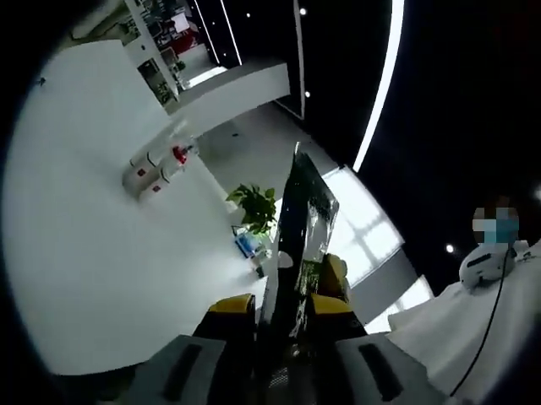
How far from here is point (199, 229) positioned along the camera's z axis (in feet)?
1.832

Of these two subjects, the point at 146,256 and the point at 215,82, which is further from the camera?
the point at 215,82

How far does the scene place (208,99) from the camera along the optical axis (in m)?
2.121

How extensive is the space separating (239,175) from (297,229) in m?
2.959

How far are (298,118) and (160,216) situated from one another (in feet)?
11.940

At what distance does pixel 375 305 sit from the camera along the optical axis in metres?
2.114

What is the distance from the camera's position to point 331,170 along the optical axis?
2892mm

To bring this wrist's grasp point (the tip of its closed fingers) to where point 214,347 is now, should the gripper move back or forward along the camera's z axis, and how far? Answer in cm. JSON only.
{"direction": "back", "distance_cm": 7.1}

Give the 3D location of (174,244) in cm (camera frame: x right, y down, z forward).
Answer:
(-23.4, 7.0, 35.0)

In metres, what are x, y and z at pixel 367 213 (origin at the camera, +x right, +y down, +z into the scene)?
(1.416, 0.000, 2.606)

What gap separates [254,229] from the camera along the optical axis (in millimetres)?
1310

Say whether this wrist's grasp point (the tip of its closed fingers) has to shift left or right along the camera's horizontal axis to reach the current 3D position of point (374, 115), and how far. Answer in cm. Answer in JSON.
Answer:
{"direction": "right", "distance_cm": 104.8}

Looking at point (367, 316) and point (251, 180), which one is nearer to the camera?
point (367, 316)

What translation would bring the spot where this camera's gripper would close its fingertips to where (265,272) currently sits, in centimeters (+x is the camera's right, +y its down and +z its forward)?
(-7.5, 29.6, 86.7)

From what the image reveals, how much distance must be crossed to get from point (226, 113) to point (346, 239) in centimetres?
273.0

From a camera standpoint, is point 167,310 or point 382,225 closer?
point 167,310

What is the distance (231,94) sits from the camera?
2.230 metres

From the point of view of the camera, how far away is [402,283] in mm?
2169

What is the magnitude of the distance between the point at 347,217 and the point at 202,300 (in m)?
2.605

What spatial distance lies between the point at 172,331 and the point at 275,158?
119.47 inches

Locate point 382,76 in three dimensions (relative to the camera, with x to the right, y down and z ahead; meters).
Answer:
(0.967, -1.273, 1.076)

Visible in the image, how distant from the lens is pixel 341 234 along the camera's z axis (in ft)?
8.312

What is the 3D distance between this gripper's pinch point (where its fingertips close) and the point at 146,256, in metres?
0.244

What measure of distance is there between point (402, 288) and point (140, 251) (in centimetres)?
312.4

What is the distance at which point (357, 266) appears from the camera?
235.7 centimetres

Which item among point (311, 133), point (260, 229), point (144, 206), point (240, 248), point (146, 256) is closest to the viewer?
point (146, 256)

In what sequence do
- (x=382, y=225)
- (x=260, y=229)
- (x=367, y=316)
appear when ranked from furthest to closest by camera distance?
1. (x=382, y=225)
2. (x=367, y=316)
3. (x=260, y=229)
